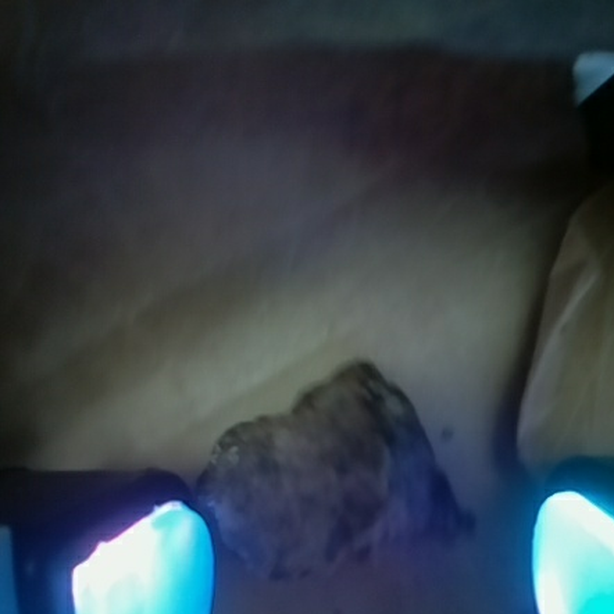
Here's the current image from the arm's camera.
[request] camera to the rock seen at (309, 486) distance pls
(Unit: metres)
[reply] roughly 0.080 metres
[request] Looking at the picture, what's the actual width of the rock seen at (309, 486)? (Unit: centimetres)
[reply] roughly 4.0 centimetres
